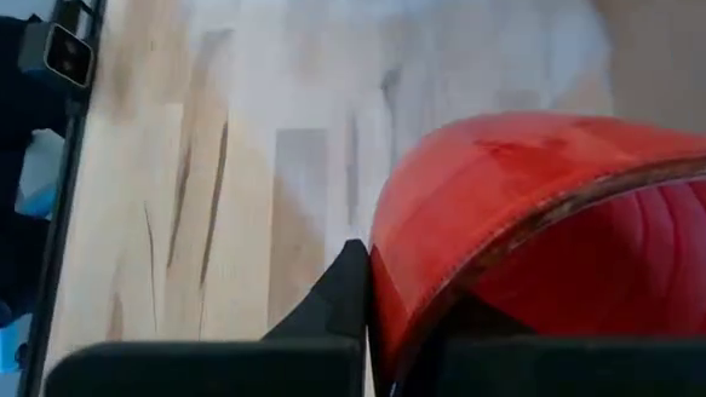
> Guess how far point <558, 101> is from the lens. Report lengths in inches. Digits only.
12.1
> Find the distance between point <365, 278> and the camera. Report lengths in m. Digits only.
0.079
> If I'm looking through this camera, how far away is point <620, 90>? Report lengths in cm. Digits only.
30.4
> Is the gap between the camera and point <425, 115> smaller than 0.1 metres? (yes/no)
no
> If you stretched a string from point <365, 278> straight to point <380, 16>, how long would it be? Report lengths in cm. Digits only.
32.0
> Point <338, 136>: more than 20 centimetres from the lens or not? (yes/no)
yes
